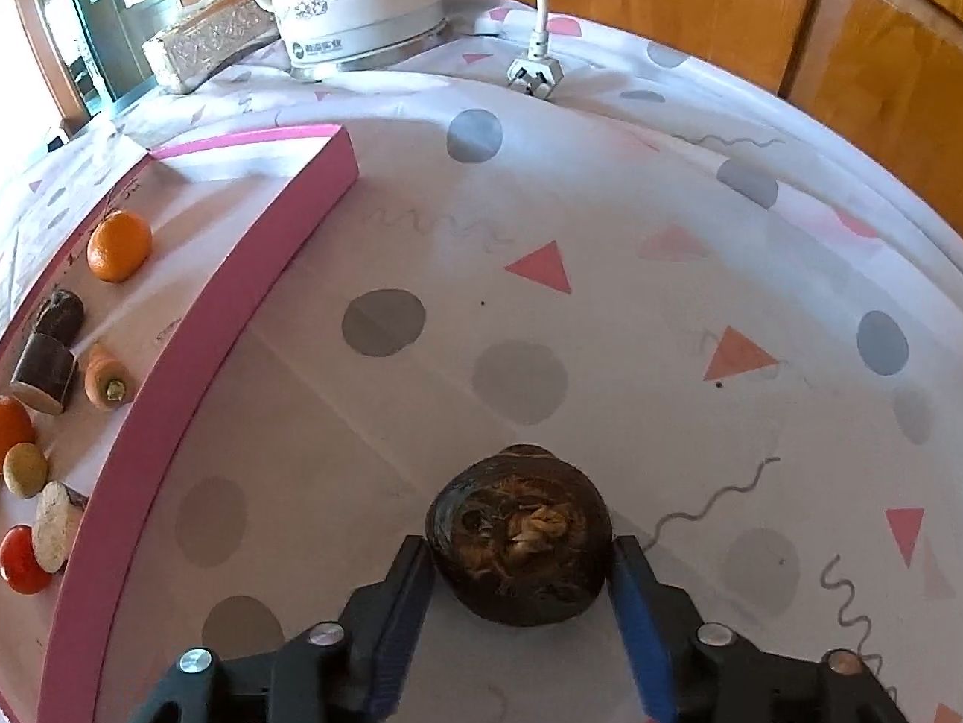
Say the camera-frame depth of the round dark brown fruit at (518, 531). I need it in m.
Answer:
~0.106 m
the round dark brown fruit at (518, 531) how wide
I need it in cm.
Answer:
~4.4 cm
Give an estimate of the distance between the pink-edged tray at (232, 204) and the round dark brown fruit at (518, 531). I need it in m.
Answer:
~0.229 m
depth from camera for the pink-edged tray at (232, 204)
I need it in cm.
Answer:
~19.3 cm
